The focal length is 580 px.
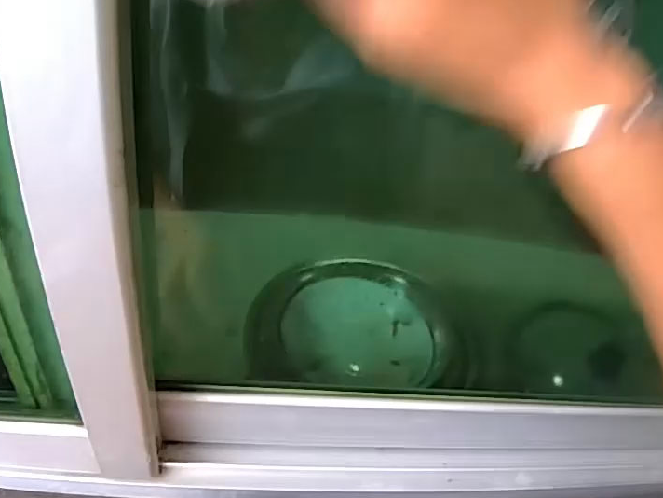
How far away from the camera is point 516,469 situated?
441mm

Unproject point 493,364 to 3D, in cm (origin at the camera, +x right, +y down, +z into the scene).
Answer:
(22.2, 14.9, 75.1)

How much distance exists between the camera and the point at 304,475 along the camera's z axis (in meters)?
0.412

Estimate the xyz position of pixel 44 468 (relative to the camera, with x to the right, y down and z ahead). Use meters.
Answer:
(-0.208, 0.151, 0.355)

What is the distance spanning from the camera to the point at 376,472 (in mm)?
420

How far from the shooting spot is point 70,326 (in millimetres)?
268

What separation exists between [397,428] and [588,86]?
0.315 meters

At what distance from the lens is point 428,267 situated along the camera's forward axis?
3.166ft

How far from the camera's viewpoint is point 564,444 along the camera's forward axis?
0.446 meters

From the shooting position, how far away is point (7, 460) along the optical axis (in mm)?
350

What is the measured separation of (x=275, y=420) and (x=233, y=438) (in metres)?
0.035

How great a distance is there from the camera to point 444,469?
0.431 meters

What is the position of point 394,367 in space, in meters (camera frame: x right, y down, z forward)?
(0.086, 0.159, 0.766)

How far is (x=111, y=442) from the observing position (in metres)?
0.345
